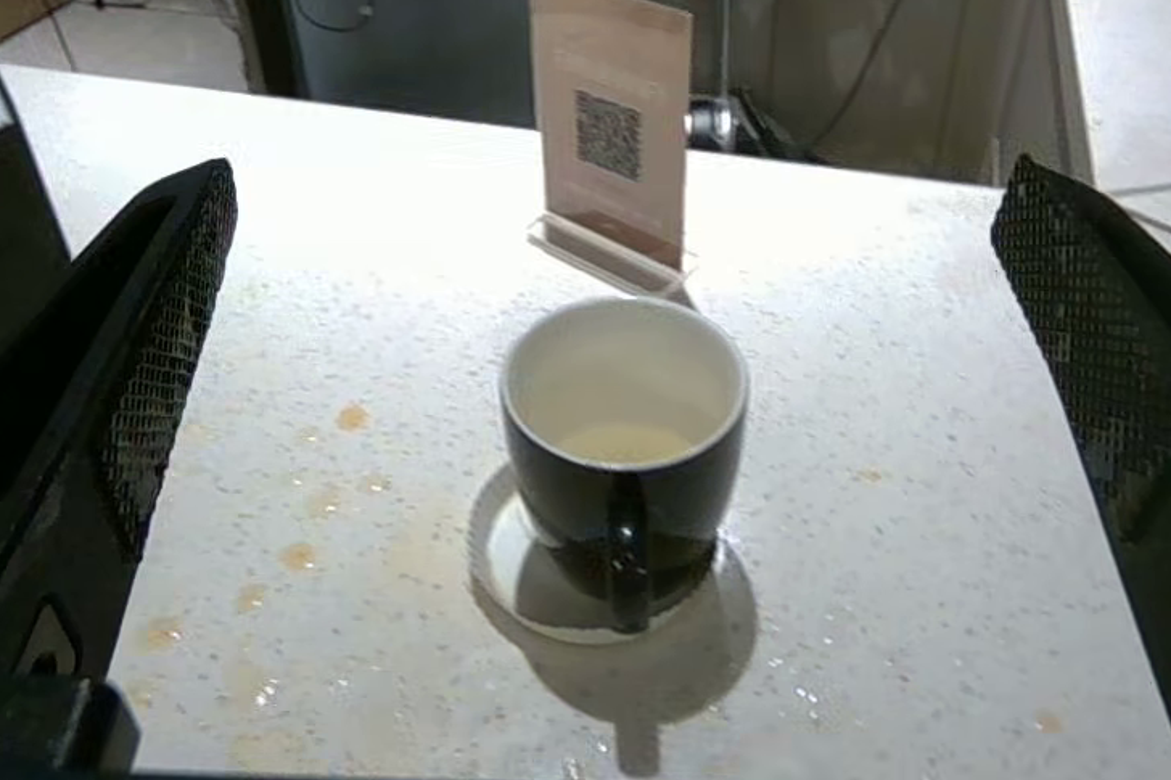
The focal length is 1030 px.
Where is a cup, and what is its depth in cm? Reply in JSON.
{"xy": [623, 381], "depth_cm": 40.3}
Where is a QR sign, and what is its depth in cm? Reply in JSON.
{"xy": [608, 121], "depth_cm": 54.7}
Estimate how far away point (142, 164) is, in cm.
70.9
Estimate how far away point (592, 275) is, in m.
0.58
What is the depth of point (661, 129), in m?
0.52
